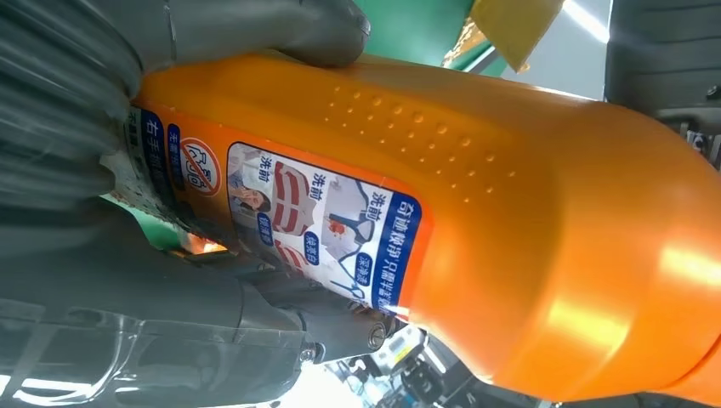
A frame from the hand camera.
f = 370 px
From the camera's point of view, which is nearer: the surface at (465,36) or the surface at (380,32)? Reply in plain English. The surface at (380,32) is nearer the lens.
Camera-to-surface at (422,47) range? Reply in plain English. Roughly 0.547 m.
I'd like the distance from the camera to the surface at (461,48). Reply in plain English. Approximately 0.628 m.
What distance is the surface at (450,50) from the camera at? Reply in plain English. The depth is 0.609 m.
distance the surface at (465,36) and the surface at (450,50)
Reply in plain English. Close to 0.032 m.
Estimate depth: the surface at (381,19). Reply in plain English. Looks like 0.437 m.
